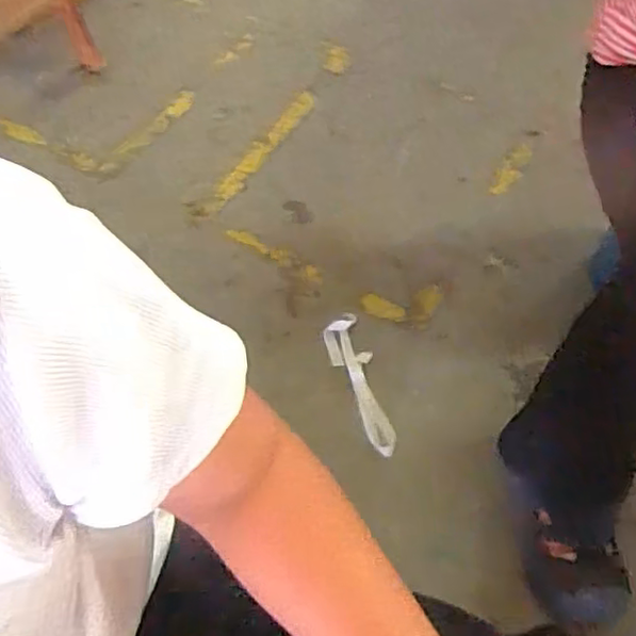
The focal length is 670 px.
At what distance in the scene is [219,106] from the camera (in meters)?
1.32

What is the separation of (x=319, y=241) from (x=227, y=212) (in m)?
0.17

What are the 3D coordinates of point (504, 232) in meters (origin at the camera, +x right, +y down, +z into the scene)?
(0.308, -0.141, 1.101)

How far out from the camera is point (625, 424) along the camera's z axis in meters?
0.67

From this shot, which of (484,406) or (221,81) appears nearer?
(484,406)

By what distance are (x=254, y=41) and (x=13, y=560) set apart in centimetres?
134.9

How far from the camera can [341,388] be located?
98.4cm

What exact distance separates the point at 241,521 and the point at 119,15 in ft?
4.58

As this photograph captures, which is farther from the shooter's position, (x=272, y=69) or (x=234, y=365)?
(x=272, y=69)

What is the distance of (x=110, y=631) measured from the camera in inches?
15.84

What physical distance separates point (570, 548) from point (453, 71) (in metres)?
0.95

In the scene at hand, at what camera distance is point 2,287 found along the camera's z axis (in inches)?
7.16

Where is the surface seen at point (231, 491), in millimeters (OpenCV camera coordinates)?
(-47, 96, 376)

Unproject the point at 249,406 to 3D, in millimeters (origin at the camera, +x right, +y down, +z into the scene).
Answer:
(-37, 49, 375)

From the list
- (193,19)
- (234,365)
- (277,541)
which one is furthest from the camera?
(193,19)

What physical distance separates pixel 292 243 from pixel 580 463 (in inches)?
23.34

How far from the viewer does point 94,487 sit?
253 mm

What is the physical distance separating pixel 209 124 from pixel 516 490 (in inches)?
34.45

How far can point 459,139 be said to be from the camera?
122.9 centimetres

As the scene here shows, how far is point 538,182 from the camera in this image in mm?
1149

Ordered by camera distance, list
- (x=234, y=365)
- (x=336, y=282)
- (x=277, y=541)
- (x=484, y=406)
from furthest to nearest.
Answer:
(x=336, y=282) > (x=484, y=406) > (x=277, y=541) > (x=234, y=365)

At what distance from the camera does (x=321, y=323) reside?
40.77 inches

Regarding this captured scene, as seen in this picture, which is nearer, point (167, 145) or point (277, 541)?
point (277, 541)
